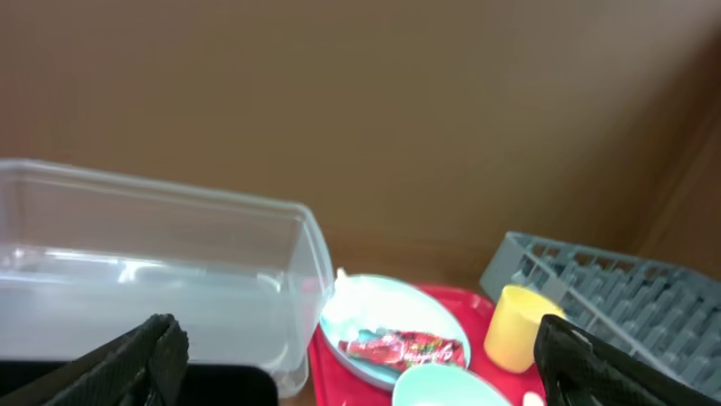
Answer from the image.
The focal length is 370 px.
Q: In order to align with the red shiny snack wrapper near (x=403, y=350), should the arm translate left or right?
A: Right, that's it.
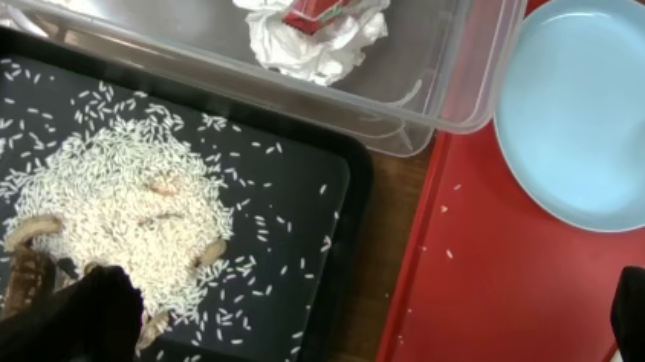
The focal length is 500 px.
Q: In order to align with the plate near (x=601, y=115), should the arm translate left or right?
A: Right, that's it.
